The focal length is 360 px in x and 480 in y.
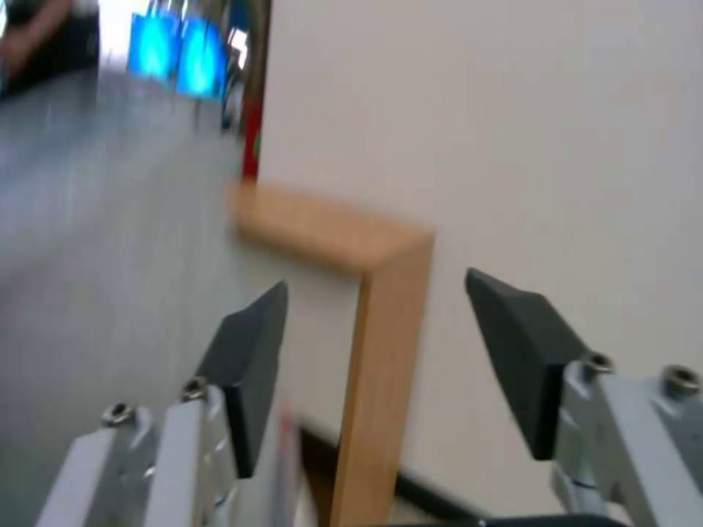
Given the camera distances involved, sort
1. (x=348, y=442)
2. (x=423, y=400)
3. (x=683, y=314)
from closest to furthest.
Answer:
(x=348, y=442), (x=683, y=314), (x=423, y=400)

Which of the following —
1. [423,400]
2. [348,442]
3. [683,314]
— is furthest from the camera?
[423,400]

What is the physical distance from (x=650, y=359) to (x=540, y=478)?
0.250 metres

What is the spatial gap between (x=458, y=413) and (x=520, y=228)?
0.304 meters

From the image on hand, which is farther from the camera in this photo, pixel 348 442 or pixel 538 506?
pixel 538 506

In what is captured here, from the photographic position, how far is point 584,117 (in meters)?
0.586

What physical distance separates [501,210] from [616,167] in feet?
0.595

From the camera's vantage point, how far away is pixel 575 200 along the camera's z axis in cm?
60.5

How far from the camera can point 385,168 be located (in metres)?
0.723

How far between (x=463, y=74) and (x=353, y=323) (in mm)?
444

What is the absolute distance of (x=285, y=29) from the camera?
77.7cm

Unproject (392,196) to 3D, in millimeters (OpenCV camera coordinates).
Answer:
(83, -105, 724)

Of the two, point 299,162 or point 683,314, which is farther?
point 299,162

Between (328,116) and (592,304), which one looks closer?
(592,304)

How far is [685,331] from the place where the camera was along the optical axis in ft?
1.864

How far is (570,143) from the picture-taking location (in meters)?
0.598

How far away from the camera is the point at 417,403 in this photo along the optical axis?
0.755 meters

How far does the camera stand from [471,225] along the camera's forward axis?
0.672 m

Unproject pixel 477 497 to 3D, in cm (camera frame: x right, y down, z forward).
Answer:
(26.3, 36.2, 73.3)

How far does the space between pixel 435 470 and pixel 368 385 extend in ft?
1.346

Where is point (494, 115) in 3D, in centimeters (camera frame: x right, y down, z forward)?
(25.9, -20.3, 63.7)

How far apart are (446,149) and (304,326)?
40.5 centimetres

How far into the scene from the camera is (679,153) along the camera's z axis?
545 mm
